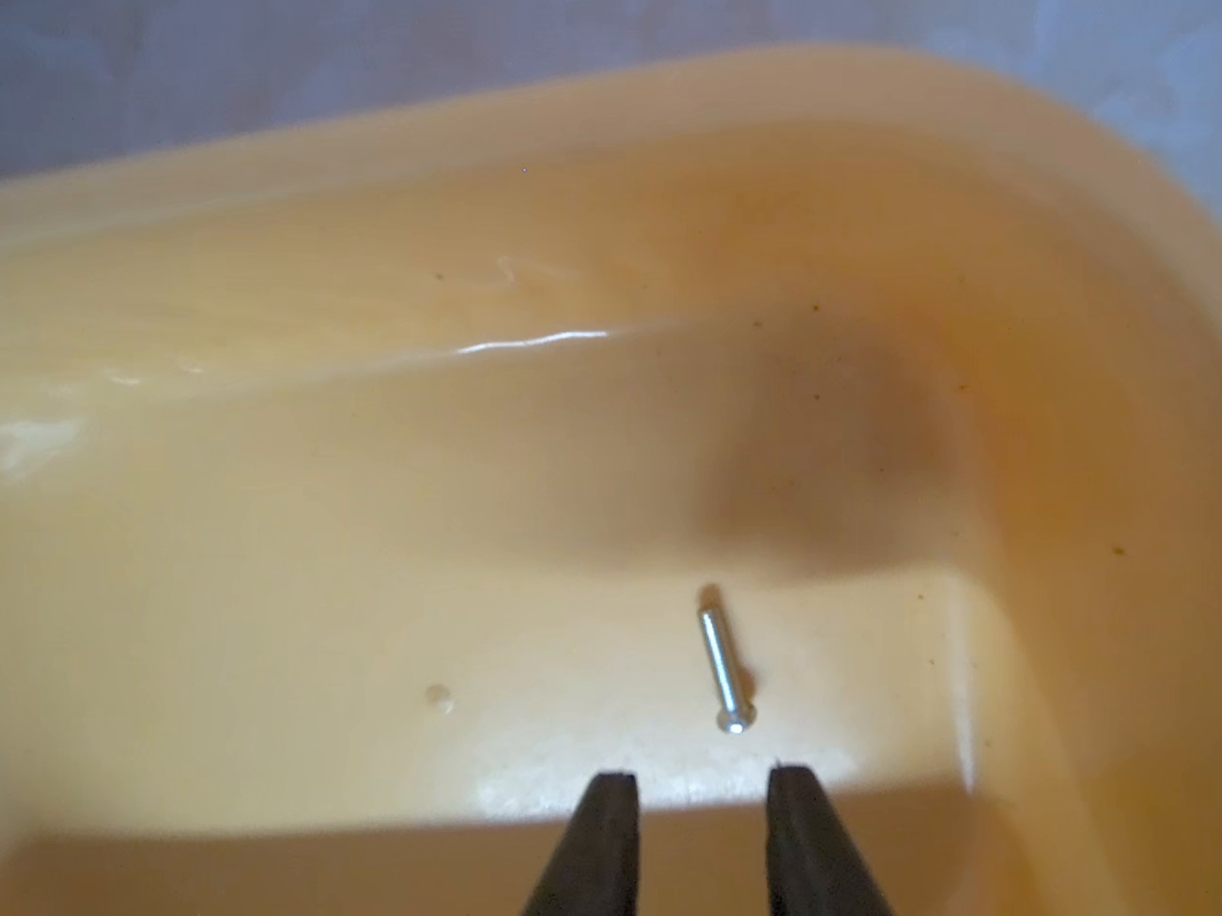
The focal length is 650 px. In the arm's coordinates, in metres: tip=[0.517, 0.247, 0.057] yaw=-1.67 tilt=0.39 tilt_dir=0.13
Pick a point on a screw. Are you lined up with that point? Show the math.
Screw: at (735, 717)
Spot straight below the gripper: (711, 708)
Gap right in the image ≈ 0.004 m
Gap up in the image ≈ -0.002 m
Image right, in the arm's axes = (cos(yaw), sin(yaw)) = (cos(-1.67), sin(-1.67)) = (-0.099, -0.995)
Image up, in the arm's axes = (-sin(yaw), cos(yaw)) = (0.995, -0.099)
Move = gap right × image right + gap up × image up = 0.004 × (-0.099, -0.995) + (-0.002) × (0.995, -0.099) = (-0.002, -0.004) m
Goal = tip + move = (0.517, 0.247) + (-0.002, -0.004) = (0.515, 0.243) m
Distance to move = √((-0.002)² + (-0.004)²) = 0.004 m
Lined up (within 0.02 m)? 0.004 < 0.02, so yes
